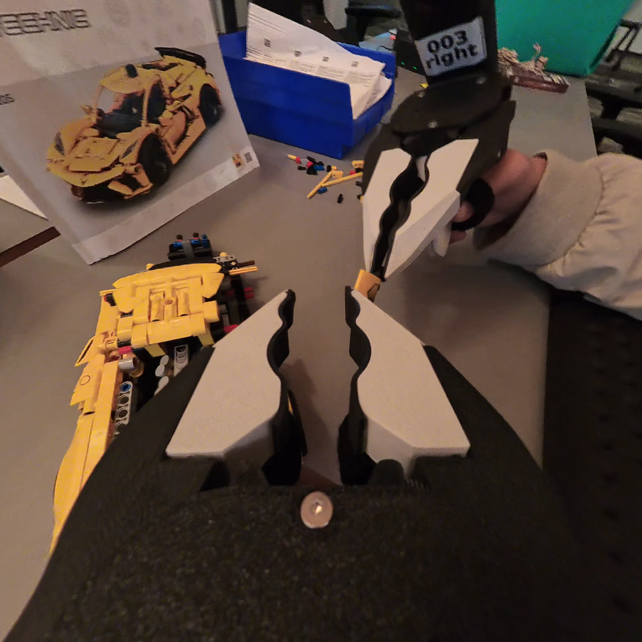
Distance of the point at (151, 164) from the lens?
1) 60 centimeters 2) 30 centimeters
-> 2
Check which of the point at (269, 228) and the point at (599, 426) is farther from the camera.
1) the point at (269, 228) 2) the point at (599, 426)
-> 1
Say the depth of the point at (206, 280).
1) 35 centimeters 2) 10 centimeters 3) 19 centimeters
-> 3
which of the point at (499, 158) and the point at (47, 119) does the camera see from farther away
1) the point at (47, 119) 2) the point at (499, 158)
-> 1
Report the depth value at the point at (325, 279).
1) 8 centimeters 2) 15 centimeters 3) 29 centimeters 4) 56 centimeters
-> 3
